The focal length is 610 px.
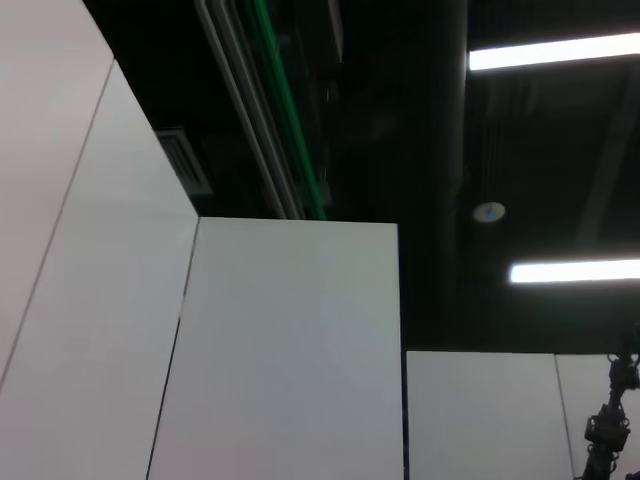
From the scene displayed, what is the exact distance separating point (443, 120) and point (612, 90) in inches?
31.36

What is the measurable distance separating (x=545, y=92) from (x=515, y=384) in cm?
171.4

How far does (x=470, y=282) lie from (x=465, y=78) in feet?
7.34

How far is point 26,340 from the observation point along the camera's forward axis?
24.96 inches

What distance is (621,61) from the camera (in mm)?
2559

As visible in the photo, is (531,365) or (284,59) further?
(284,59)

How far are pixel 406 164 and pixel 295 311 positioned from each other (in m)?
2.44

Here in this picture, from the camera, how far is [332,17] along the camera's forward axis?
7.467 ft

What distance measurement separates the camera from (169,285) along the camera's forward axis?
101.9 cm

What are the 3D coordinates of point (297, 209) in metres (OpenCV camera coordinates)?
(-0.080, -0.170, 3.064)

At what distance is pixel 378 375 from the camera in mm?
1005

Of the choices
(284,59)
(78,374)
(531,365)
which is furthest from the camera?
(284,59)

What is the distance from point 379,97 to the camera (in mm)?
2951

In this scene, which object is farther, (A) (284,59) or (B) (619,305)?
(B) (619,305)

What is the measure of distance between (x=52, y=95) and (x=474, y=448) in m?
1.22

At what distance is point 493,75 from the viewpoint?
270.4cm

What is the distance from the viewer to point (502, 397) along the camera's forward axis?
152.8cm

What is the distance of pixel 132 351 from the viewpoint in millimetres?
878

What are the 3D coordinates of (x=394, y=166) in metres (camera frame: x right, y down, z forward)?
(0.454, -0.430, 3.405)

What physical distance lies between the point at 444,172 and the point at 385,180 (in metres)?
0.55

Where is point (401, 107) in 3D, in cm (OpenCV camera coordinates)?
(42.1, -65.0, 291.9)

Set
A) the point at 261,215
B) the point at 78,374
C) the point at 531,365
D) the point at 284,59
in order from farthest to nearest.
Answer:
the point at 261,215
the point at 284,59
the point at 531,365
the point at 78,374

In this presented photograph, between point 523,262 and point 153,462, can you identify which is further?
point 523,262
